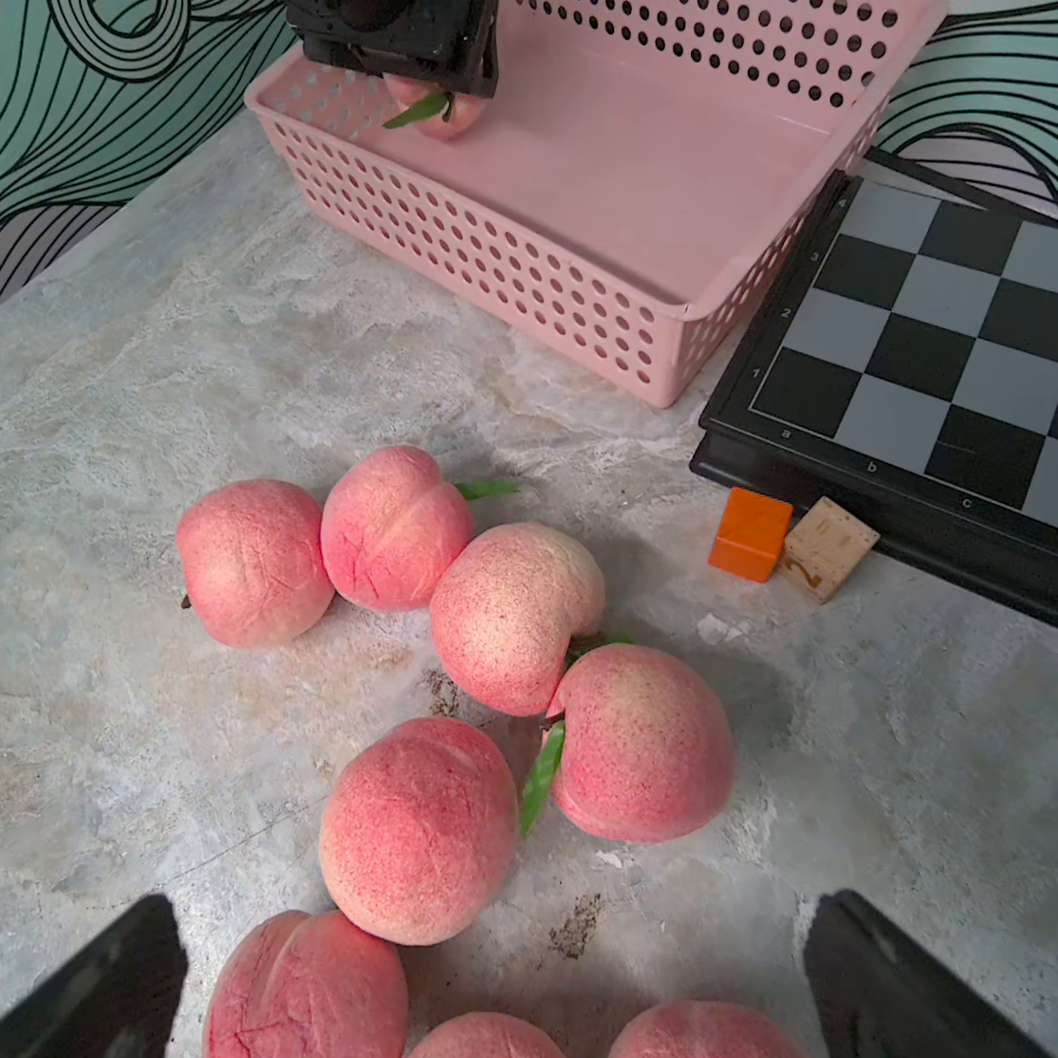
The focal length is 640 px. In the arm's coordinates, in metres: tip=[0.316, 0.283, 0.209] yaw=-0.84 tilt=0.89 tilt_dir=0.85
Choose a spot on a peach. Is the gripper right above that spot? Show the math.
Peach: pixel (306, 1030)
Spot straight below the gripper: (556, 892)
Offset right in the image ≈ -0.081 m
Offset up in the image ≈ -0.038 m
Image right, in the arm's axes = (cos(yaw), sin(yaw)) = (cos(-0.84), sin(-0.84)) = (0.667, -0.745)
Image up, in the arm's axes = (-sin(yaw), cos(yaw)) = (0.745, 0.667)
Move = offset right * image right + offset up * image up = -0.081 * (0.667, -0.745) + (-0.038) * (0.745, 0.667) = (-0.082, 0.035) m
Goal = tip + move = (0.316, 0.283) + (-0.082, 0.035) = (0.234, 0.318) m
Length of the move = sqrt((-0.082)^2 + 0.035^2) = 0.089 m
Lined up (within 0.02 m)? 0.089 >= 0.02, so no
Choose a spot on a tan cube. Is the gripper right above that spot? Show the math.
Tan cube: pixel (830, 539)
Spot straight below the gripper: (556, 892)
Offset right in the image ≈ 0.131 m
Offset up in the image ≈ 0.137 m
Image right, in the arm's axes = (cos(yaw), sin(yaw)) = (cos(-0.84), sin(-0.84)) = (0.667, -0.745)
Image up, in the arm's axes = (-sin(yaw), cos(yaw)) = (0.745, 0.667)
Move = offset right * image right + offset up * image up = 0.131 * (0.667, -0.745) + 0.137 * (0.745, 0.667) = (0.189, -0.006) m
Goal = tip + move = (0.316, 0.283) + (0.189, -0.006) = (0.505, 0.277) m
Length of the move = sqrt(0.189^2 + (-0.006)^2) = 0.189 m
Lined up (within 0.02 m)? 0.189 >= 0.02, so no
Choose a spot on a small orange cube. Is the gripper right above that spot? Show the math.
Small orange cube: pixel (754, 524)
Spot straight below the gripper: (556, 892)
Offset right in the image ≈ 0.100 m
Offset up in the image ≈ 0.146 m
Image right, in the arm's axes = (cos(yaw), sin(yaw)) = (cos(-0.84), sin(-0.84)) = (0.667, -0.745)
Image up, in the arm's axes = (-sin(yaw), cos(yaw)) = (0.745, 0.667)
Move = offset right * image right + offset up * image up = 0.100 * (0.667, -0.745) + 0.146 * (0.745, 0.667) = (0.175, 0.023) m
Goal = tip + move = (0.316, 0.283) + (0.175, 0.023) = (0.491, 0.306) m
Length of the move = sqrt(0.175^2 + 0.023^2) = 0.177 m
Lined up (within 0.02 m)? 0.177 >= 0.02, so no
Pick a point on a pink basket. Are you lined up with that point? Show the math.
Pink basket: pixel (615, 203)
Spot straight below the gripper: (556, 892)
Offset right in the image ≈ 0.054 m
Offset up in the image ≈ 0.376 m
Image right, in the arm's axes = (cos(yaw), sin(yaw)) = (cos(-0.84), sin(-0.84)) = (0.667, -0.745)
Image up, in the arm's axes = (-sin(yaw), cos(yaw)) = (0.745, 0.667)
Move = offset right * image right + offset up * image up = 0.054 * (0.667, -0.745) + 0.376 * (0.745, 0.667) = (0.316, 0.211) m
Goal = tip + move = (0.316, 0.283) + (0.316, 0.211) = (0.632, 0.494) m
Length of the move = sqrt(0.316^2 + 0.211^2) = 0.380 m
Lined up (within 0.02 m)? 0.380 >= 0.02, so no
